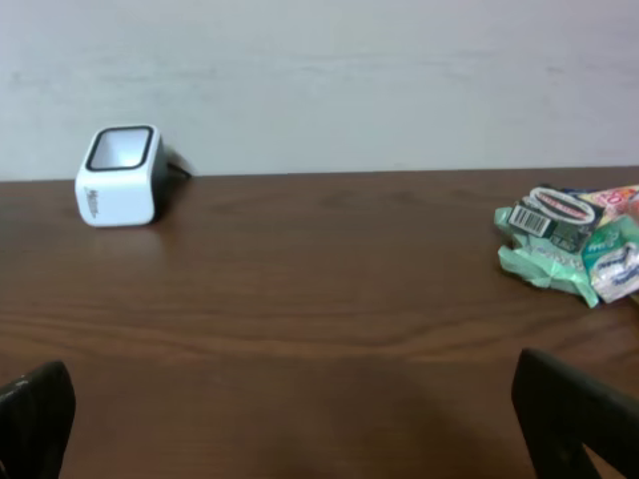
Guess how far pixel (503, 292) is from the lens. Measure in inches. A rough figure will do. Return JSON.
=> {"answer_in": 16}
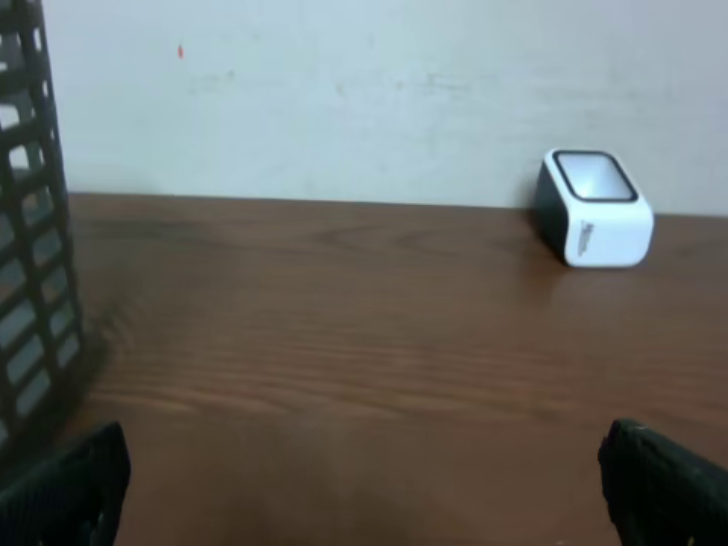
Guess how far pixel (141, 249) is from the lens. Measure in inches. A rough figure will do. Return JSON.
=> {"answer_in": 19}
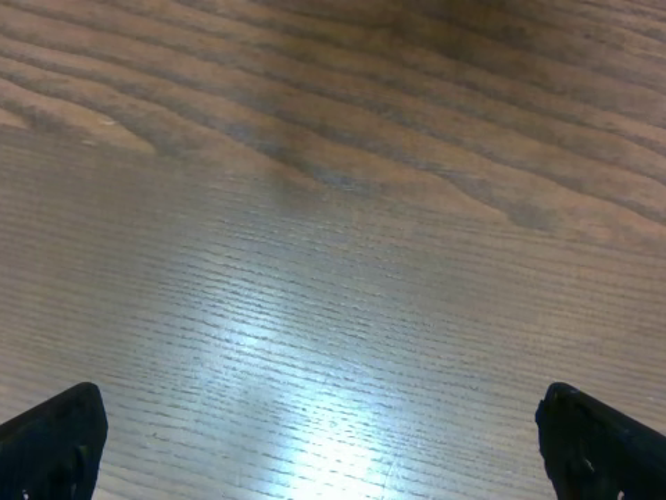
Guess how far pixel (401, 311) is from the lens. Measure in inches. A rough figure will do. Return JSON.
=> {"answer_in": 8}
